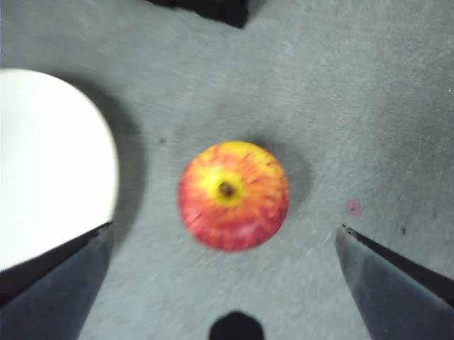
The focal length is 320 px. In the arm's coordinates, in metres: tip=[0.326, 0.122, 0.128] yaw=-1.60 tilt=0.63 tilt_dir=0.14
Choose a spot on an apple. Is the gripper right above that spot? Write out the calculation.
Apple: pixel (232, 187)
Going straight down, the gripper lands at: (242, 236)
Error right in the image ≈ -0.006 m
Error up in the image ≈ 0.028 m
Image right, in the arm's axes = (cos(yaw), sin(yaw)) = (cos(-1.60), sin(-1.60)) = (-0.029, -1.000)
Image up, in the arm's axes = (-sin(yaw), cos(yaw)) = (1.000, -0.029)
Move = error right * image right + error up * image up = -0.006 * (-0.029, -1.000) + 0.028 * (1.000, -0.029) = (0.028, 0.005) m
Goal = tip + move = (0.326, 0.122) + (0.028, 0.005) = (0.354, 0.127) m
Length of the move = sqrt(0.028^2 + 0.005^2) = 0.028 m
Lined up (within 0.02 m)? 0.028 >= 0.02, so no
